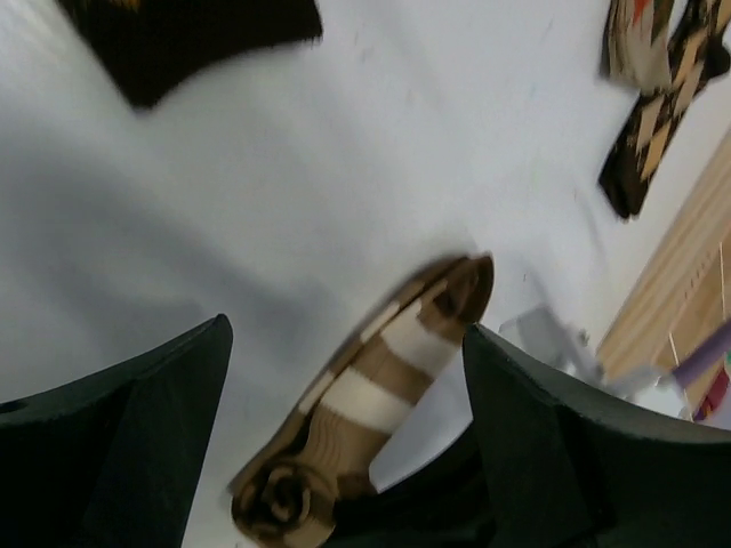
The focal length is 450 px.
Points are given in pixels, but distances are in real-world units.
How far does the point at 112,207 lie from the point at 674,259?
0.519 meters

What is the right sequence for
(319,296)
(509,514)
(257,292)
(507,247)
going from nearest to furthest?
(509,514) < (257,292) < (319,296) < (507,247)

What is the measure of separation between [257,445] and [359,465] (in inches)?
2.76

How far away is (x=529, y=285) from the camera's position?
34.0 cm

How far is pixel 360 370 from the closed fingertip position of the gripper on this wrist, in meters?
0.102

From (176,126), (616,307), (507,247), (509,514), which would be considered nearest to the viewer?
(509,514)

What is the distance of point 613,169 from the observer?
1.122ft

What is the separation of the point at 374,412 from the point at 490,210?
14.3 cm

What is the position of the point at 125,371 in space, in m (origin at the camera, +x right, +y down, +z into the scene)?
(-0.051, 0.020, 0.096)

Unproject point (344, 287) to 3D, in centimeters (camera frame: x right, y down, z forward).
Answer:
(-1.0, 0.5, 22.8)

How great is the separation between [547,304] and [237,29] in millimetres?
312

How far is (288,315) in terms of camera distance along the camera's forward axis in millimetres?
213

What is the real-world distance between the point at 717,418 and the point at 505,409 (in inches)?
32.27

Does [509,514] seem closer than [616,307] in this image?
Yes

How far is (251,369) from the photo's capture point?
0.212 metres

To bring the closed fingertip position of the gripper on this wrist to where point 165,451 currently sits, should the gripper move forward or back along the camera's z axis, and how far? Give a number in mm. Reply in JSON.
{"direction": "back", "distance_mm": 48}

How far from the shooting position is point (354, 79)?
193mm

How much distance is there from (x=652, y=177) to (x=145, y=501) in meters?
0.439

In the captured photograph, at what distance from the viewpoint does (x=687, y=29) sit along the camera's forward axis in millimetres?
344

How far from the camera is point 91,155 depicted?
0.476 feet

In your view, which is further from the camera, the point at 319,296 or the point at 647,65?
the point at 647,65

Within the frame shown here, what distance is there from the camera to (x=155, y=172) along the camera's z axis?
0.158m

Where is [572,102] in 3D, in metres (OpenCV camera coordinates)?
(0.140, -0.117, 0.297)

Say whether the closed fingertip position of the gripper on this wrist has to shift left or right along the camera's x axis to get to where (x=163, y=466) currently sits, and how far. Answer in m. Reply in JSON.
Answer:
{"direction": "left", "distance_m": 0.040}

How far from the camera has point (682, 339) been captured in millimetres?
523

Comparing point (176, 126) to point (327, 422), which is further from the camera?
point (327, 422)

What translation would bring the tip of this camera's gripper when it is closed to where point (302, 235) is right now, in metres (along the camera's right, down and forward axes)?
(-0.022, -0.036, 0.053)
